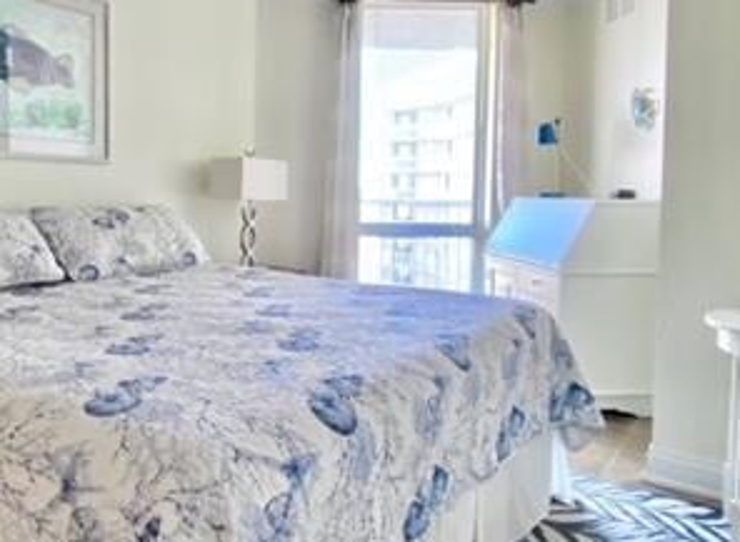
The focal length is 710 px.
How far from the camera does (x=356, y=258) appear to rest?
4.79 meters

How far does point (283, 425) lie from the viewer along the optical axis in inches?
51.6

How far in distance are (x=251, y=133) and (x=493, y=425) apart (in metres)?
3.07

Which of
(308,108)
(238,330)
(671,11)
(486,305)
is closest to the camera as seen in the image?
(238,330)

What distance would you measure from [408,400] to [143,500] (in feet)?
2.32

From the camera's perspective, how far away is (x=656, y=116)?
403 cm

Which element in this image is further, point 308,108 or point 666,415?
point 308,108

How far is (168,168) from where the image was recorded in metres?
3.91

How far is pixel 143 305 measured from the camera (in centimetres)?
235

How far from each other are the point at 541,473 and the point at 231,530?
1725mm

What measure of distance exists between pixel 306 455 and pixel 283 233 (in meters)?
3.60

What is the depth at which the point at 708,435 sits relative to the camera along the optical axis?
3.00 meters

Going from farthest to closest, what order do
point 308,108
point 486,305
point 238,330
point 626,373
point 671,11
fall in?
1. point 308,108
2. point 626,373
3. point 671,11
4. point 486,305
5. point 238,330

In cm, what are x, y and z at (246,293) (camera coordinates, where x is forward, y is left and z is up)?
(267, 49, -8)

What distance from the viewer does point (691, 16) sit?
287cm

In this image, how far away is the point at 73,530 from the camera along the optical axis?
1179 millimetres

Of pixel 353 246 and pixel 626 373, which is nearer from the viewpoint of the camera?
pixel 626 373

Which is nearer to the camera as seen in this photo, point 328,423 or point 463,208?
point 328,423

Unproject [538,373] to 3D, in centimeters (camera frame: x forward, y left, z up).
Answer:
(248, -54, -33)

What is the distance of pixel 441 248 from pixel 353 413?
356 centimetres

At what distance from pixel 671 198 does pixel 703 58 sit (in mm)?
545

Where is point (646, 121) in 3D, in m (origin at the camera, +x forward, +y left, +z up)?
(4.10, -1.49, 0.84)

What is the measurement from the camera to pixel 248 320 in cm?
216
